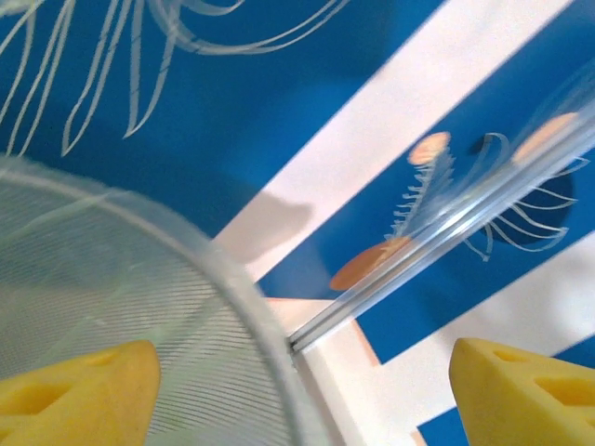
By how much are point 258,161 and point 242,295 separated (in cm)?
12.3

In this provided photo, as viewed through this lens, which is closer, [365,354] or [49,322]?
[49,322]

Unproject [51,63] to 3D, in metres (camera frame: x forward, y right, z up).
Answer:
(0.188, -0.128, 0.082)

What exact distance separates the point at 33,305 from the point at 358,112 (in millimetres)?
287

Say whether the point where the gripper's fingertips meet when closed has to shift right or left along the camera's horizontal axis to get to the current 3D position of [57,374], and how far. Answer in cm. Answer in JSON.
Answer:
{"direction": "left", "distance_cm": 5.0}

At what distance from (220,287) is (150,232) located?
0.057m

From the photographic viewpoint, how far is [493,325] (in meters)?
0.573

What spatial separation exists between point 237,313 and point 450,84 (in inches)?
11.34

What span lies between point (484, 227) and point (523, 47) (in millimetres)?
320

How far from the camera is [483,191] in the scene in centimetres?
58.2

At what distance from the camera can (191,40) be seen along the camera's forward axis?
0.688ft

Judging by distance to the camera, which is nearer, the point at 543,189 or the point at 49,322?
the point at 49,322

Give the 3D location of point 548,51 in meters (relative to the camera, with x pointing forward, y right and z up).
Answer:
(0.378, 0.261, 0.178)

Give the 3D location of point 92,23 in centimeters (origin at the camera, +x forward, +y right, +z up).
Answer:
(18.2, -10.3, 10.0)

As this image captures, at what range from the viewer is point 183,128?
254mm

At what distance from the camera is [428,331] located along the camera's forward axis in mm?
630

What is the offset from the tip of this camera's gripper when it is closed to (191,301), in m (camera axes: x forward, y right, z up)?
(0.150, -0.073, -0.018)

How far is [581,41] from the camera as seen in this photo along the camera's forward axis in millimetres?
392

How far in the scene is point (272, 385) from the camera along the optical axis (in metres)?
0.225

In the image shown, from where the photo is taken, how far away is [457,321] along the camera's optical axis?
23.81 inches

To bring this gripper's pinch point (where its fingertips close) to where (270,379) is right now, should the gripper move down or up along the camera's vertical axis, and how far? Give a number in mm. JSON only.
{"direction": "down", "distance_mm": 63}

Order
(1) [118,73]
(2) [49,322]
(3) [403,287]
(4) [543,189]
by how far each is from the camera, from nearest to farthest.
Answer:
1. (1) [118,73]
2. (2) [49,322]
3. (4) [543,189]
4. (3) [403,287]

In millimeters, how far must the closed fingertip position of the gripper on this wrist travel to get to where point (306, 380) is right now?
685

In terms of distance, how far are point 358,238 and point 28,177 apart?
0.412 m

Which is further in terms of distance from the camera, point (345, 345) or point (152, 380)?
point (345, 345)

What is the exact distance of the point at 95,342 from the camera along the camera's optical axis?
267 mm

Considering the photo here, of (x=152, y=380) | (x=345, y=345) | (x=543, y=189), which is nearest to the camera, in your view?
(x=152, y=380)
